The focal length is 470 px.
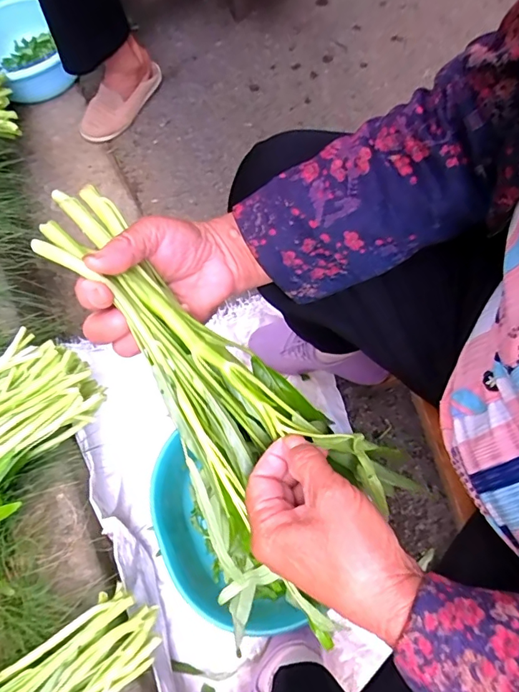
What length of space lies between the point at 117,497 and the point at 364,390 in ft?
1.47

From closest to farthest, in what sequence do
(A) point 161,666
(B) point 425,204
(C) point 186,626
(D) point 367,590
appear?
(D) point 367,590 → (B) point 425,204 → (A) point 161,666 → (C) point 186,626

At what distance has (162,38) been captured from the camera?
1.13 meters

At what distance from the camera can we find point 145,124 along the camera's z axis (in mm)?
1060

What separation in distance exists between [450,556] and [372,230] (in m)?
0.29

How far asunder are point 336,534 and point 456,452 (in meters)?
0.15

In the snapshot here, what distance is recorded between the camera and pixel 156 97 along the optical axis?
106.7 centimetres

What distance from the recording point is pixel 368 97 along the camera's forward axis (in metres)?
1.02

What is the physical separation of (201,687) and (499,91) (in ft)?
2.60

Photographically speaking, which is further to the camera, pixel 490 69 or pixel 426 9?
pixel 426 9

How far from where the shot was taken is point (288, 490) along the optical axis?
12.14 inches

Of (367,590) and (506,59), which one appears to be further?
(506,59)

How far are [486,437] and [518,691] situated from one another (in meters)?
0.14

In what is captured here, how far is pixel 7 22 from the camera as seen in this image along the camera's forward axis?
1.12 meters

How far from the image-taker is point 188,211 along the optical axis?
97.6cm

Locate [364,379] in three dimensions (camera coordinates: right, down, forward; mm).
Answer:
(173, 55, 772)

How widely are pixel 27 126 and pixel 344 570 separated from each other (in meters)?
1.21

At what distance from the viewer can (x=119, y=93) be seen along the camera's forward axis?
101.0cm

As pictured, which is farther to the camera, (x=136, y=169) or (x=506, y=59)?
(x=136, y=169)

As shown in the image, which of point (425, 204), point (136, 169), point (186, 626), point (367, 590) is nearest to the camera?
point (367, 590)

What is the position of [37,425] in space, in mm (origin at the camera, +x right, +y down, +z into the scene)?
(-287, 103, 604)

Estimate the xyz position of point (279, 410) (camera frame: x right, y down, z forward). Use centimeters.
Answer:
(1.3, 4.3, 30.8)

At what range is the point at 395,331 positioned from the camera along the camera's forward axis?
42.0 cm
